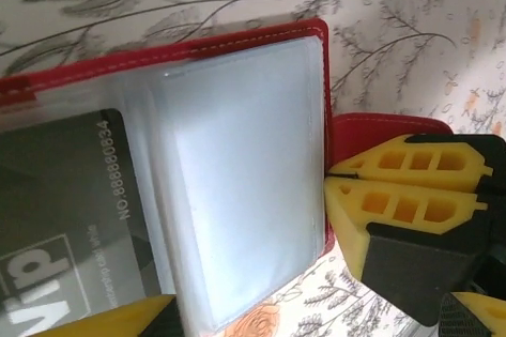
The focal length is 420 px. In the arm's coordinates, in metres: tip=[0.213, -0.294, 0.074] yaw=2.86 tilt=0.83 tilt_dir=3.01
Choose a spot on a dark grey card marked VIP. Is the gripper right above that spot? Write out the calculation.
Dark grey card marked VIP: pixel (52, 213)
Where the gripper would land: (185, 232)
Gap right in the picture ≈ -0.034 m
Gap up in the picture ≈ 0.019 m
Picture right, in the arm's axes = (cos(yaw), sin(yaw)) = (cos(2.86), sin(2.86)) = (-0.961, 0.278)
Picture up, in the arm's axes = (-sin(yaw), cos(yaw)) = (-0.278, -0.961)
Move = gap right × picture right + gap up × picture up = -0.034 × (-0.961, 0.278) + 0.019 × (-0.278, -0.961) = (0.027, -0.028) m
Goal = tip + move = (0.213, -0.294) + (0.027, -0.028) = (0.240, -0.322) m
Distance to move = √(0.027² + (-0.028)²) = 0.039 m
Lined up (within 0.02 m)? 0.039 ≥ 0.02, so no
